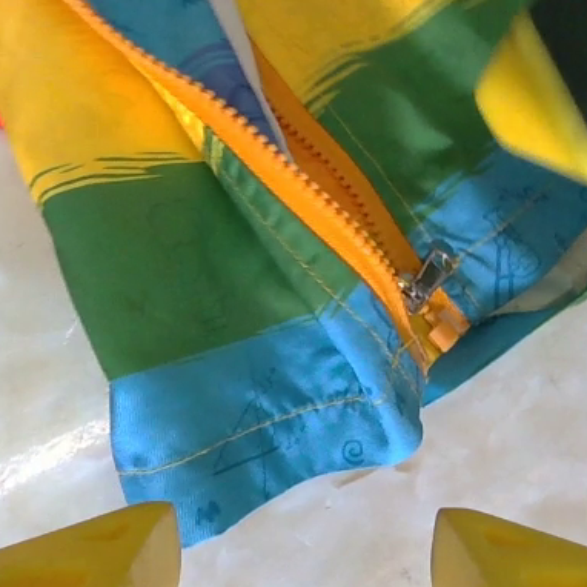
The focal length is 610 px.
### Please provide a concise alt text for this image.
A colorful striped garment with a partly open zipper lies on a pale surface before two yellow gripper fingers.

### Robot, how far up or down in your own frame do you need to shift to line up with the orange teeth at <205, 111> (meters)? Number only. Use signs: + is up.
+0.052

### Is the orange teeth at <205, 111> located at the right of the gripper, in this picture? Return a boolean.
false

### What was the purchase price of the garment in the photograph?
Cannot be determined from the photo.

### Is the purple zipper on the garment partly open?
The zipper is partly open, but it is orange rather than purple.

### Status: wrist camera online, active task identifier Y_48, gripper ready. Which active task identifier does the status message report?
The status message reports the active task identifier as Y_48.

